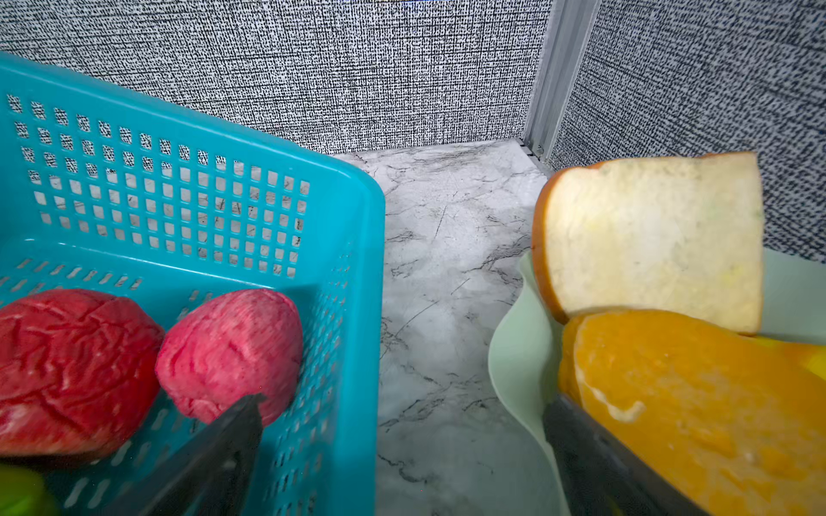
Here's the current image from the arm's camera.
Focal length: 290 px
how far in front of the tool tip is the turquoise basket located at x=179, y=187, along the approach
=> 11.3 centimetres
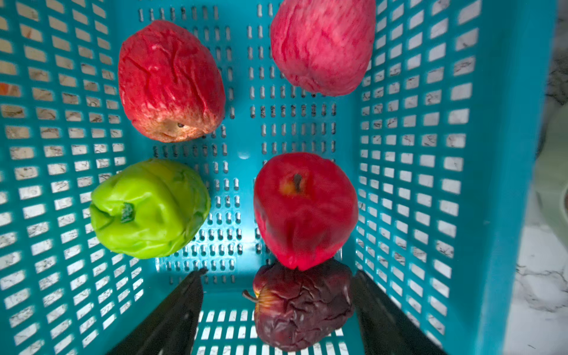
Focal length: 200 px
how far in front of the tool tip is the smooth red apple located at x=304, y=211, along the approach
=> 3.2 centimetres
